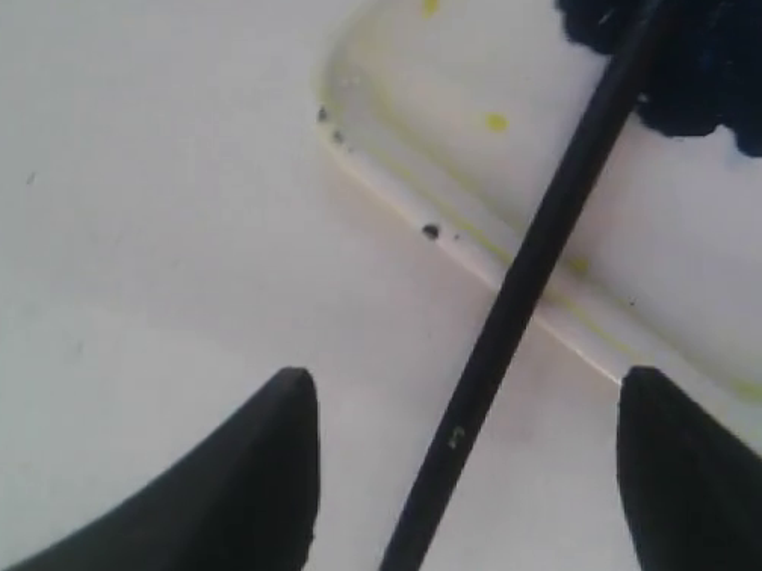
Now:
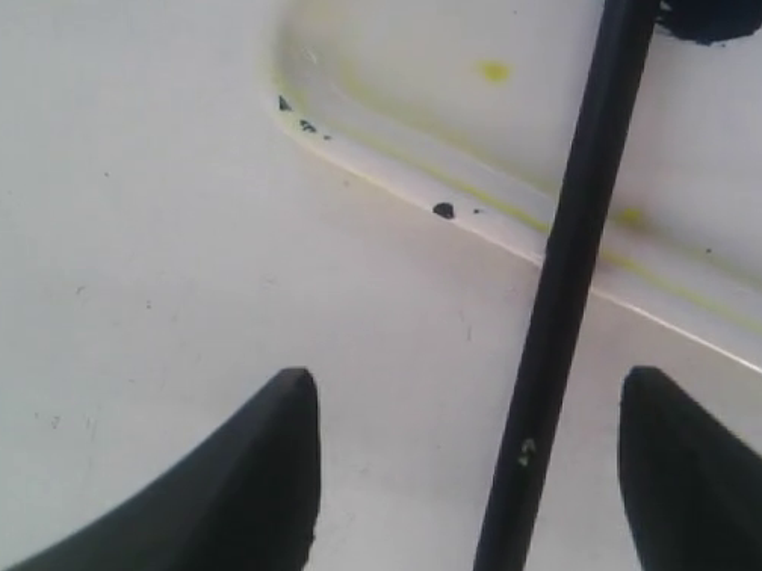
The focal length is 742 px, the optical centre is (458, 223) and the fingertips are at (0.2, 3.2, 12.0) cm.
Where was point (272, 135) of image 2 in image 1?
[306, 136]
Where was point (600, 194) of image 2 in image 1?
[558, 238]
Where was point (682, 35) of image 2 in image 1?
[650, 125]
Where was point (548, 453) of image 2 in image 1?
[472, 441]
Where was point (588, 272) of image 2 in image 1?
[535, 298]
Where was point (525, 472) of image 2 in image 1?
[452, 452]
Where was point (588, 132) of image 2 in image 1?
[561, 186]
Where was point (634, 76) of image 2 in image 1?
[604, 151]
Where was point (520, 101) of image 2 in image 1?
[511, 153]
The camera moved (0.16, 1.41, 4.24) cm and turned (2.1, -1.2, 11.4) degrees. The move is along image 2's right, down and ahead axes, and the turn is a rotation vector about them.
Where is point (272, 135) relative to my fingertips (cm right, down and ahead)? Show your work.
In image 1: (306, 136)
Lens distortion: small
Corrected for the turn = (306, 136) rotated by (-2.1, 1.2, -11.4) degrees = (311, 194)
Parallax in y = 194 - 135 = 59 px
Pixels from centre = 194 - 223 = -29 px
Depth = (focal length * move down - pixels from centre * move ahead) / parallax = (742 * 1.41 - (-29) * 4.24) / 59 = (1046.22 - (-122.96)) / 59 = 1169.18 / 59 = 19.8 cm
Right of the camera = (x - centre x) * depth / focal length = (272 - 458) * 19.8 / 742 = -5.0 cm
Down from the camera = (y - centre y) * depth / focal length = (135 - 223) * 19.8 / 742 = -2.3 cm
From the fingertips = (right, down, depth) - fingertips = (-5.0, -2.3, 19.8) - (0.2, 3.2, 12.0) = (-5.2, -5.5, 7.8) cm
Is that point where the fingertips would close? no
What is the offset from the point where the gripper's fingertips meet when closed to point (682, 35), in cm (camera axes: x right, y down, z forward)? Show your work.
In image 1: (650, 125)
Lens distortion: small
Corrected for the turn = (650, 125) rotated by (-2.1, 1.2, -11.4) degrees = (645, 114)
Parallax in y = 114 - 35 = 79 px
Pixels from centre = 114 - 223 = -109 px
Depth = (focal length * move down - pixels from centre * move ahead) / parallax = (742 * 1.41 - (-109) * 4.24) / 79 = (1046.22 - (-462.16)) / 79 = 1508.38 / 79 = 19.1 cm
Right of the camera = (x - centre x) * depth / focal length = (682 - 458) * 19.1 / 742 = 5.8 cm
Down from the camera = (y - centre y) * depth / focal length = (35 - 223) * 19.1 / 742 = -4.8 cm
From the fingertips = (right, down, depth) - fingertips = (5.8, -4.8, 19.1) - (0.2, 3.2, 12.0) = (5.6, -8.0, 7.1) cm
Is that point where the fingertips would close? no
